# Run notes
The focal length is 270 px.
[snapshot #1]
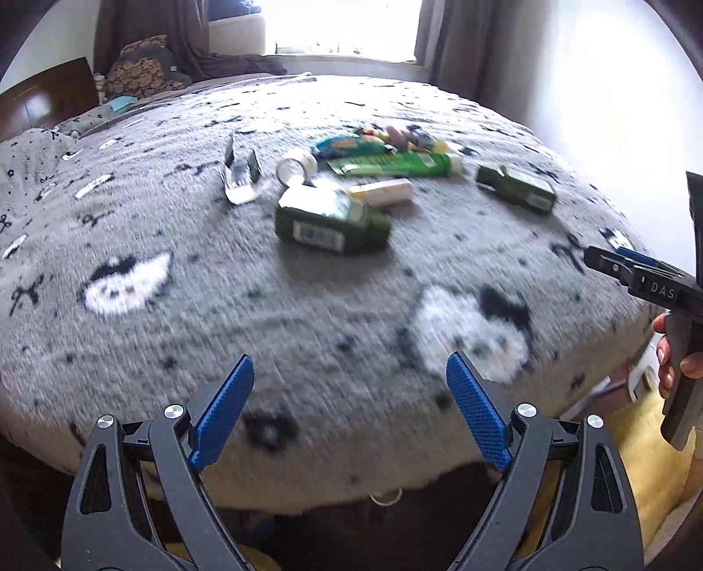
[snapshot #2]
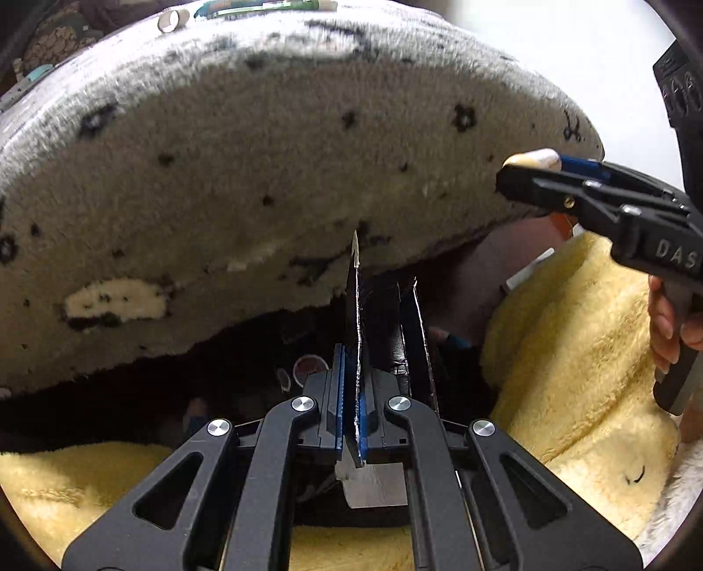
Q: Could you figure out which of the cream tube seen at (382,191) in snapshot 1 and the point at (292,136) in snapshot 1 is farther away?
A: point at (292,136) in snapshot 1
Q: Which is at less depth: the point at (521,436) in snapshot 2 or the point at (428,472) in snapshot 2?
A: point at (428,472) in snapshot 2
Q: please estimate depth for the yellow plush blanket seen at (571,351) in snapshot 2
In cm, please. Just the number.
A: 18.4
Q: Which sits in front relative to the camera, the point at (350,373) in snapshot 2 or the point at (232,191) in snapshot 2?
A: point at (350,373) in snapshot 2
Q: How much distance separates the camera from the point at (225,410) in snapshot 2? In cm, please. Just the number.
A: 40.8
